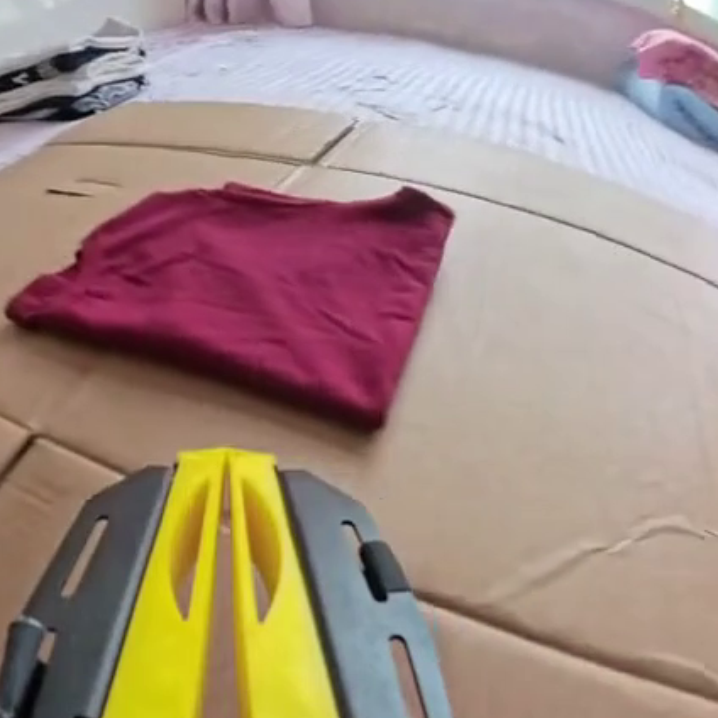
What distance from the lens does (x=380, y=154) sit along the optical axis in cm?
71.6

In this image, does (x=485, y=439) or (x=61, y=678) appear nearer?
(x=61, y=678)

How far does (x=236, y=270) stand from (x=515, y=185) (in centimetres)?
48.5

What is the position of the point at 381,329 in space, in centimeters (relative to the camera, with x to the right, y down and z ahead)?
(1.7, -2.2, 35.9)

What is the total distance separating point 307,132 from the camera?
2.523ft

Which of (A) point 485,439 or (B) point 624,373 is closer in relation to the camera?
(A) point 485,439

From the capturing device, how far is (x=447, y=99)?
46.25 inches

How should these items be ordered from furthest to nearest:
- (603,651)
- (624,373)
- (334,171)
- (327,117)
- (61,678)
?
(327,117) > (334,171) > (624,373) > (603,651) > (61,678)

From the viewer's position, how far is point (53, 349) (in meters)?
0.329

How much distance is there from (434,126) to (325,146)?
35.2 cm

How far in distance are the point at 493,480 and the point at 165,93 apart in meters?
1.186

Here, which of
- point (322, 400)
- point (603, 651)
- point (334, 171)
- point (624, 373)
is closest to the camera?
point (603, 651)

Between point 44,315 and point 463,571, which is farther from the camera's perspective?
point 44,315

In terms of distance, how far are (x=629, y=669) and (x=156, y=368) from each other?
35.3 centimetres

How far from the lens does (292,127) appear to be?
784 mm

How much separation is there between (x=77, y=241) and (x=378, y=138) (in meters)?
0.514

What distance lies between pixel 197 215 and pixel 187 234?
3.4 cm

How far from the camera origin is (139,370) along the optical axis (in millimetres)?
320

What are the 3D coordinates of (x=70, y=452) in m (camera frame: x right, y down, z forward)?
(-0.182, 0.055, 0.262)

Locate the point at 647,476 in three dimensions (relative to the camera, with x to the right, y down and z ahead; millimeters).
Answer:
(207, 70, 310)

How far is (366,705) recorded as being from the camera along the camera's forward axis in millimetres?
58

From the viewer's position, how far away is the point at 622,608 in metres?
0.234

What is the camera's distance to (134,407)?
0.964 ft
